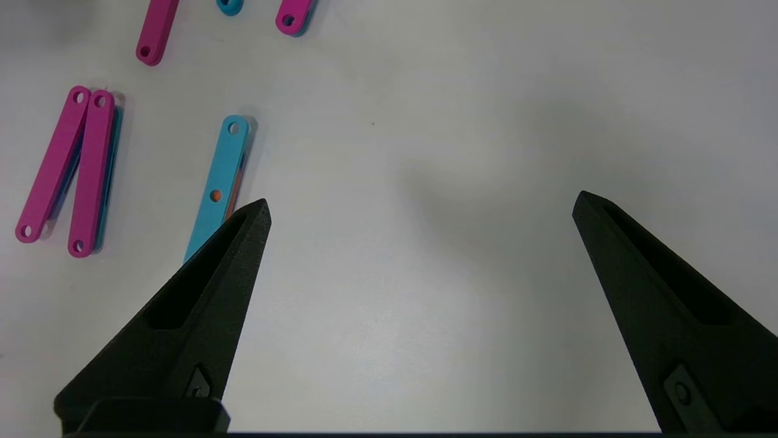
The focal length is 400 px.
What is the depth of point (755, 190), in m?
0.24
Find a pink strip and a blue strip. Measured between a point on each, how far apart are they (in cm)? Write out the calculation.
Pink strip: at (95, 148), depth ~ 29.9 cm
Blue strip: at (231, 145), depth ~ 28.1 cm
Offset across the image ~ 11.1 cm
Depth offset = 29.9 - 28.1 = 1.8 cm
Straight-line distance = sqrt(offset across the image**2 + depth offset**2) = sqrt(11.1**2 + 1.8**2) = 11.2 cm
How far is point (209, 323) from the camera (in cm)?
8.2
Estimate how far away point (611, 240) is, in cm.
10.2
